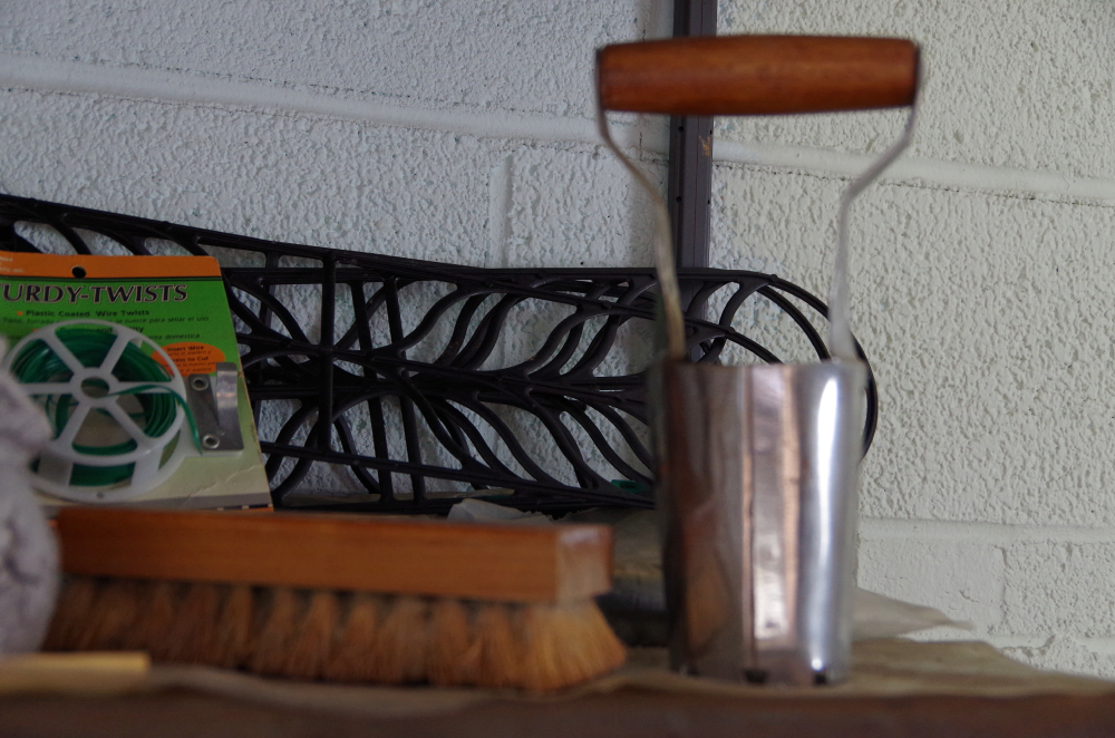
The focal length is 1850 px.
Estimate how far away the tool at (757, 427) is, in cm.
67.0
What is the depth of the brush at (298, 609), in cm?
66.6
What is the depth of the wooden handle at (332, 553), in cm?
66.6
